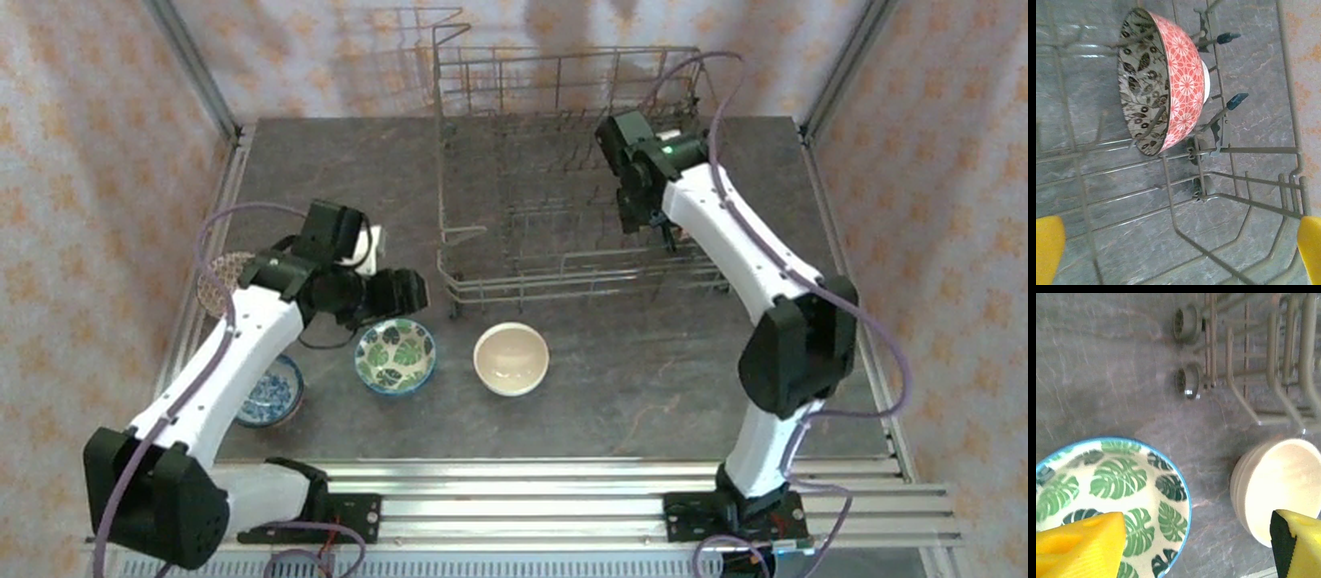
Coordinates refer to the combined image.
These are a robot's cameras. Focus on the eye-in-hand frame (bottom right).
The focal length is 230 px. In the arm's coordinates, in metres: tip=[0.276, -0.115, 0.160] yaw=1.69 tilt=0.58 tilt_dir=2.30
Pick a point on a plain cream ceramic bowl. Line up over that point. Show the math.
Plain cream ceramic bowl: pixel (1283, 491)
Spot straight below the gripper: (1135, 464)
Gap right in the picture ≈ 0.181 m
Gap up in the picture ≈ -0.062 m
Picture right, in the arm's axes = (cos(yaw), sin(yaw)) = (cos(1.69), sin(1.69)) = (-0.119, 0.993)
Picture up, in the arm's axes = (-sin(yaw), cos(yaw)) = (-0.993, -0.119)
Move = gap right × picture right + gap up × picture up = 0.181 × (-0.119, 0.993) + (-0.062) × (-0.993, -0.119) = (0.040, 0.187) m
Target = tip + move = (0.276, -0.115) + (0.040, 0.187) = (0.316, 0.072) m
Length of the move = √(0.040² + 0.187²) = 0.191 m
Lined up to begin with (within 0.02 m)? 0.191 ≥ 0.02, so no
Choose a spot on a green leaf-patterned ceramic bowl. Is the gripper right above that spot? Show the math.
Green leaf-patterned ceramic bowl: pixel (1095, 501)
Spot straight below the gripper: (1135, 464)
Gap right in the picture ≈ -0.031 m
Gap up in the picture ≈ -0.034 m
Picture right, in the arm's axes = (cos(yaw), sin(yaw)) = (cos(1.69), sin(1.69)) = (-0.119, 0.993)
Picture up, in the arm's axes = (-sin(yaw), cos(yaw)) = (-0.993, -0.119)
Move = gap right × picture right + gap up × picture up = -0.031 × (-0.119, 0.993) + (-0.034) × (-0.993, -0.119) = (0.037, -0.027) m
Target = tip + move = (0.276, -0.115) + (0.037, -0.027) = (0.313, -0.142) m
Length of the move = √(0.037² + (-0.027)²) = 0.046 m
Lined up (within 0.02 m)? 0.046 ≥ 0.02, so no
